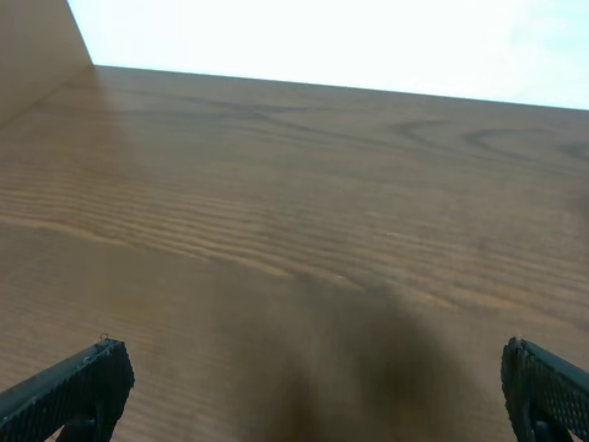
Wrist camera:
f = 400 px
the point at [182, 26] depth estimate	59.0 cm
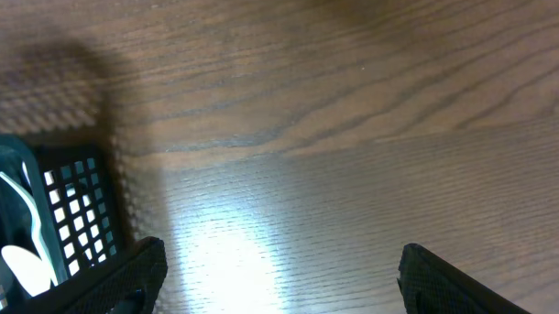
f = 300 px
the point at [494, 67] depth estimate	23.2 cm
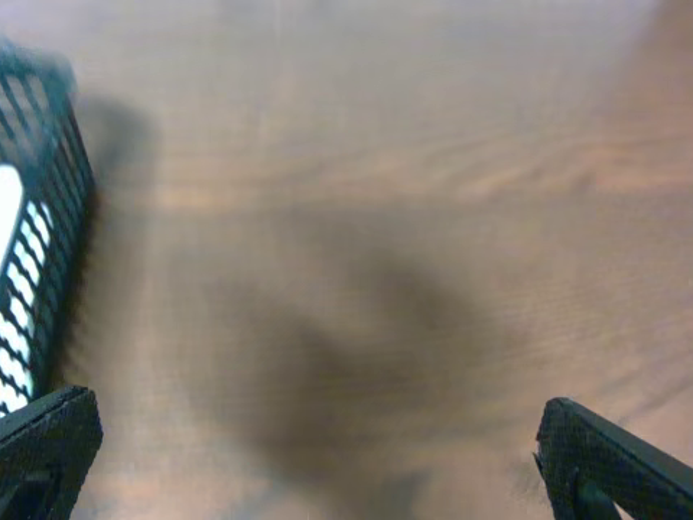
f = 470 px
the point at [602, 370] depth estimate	28.9 cm
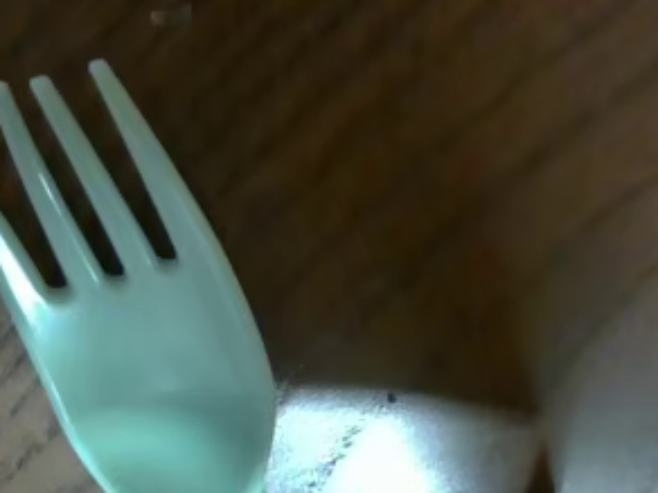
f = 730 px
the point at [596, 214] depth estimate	8.2 cm
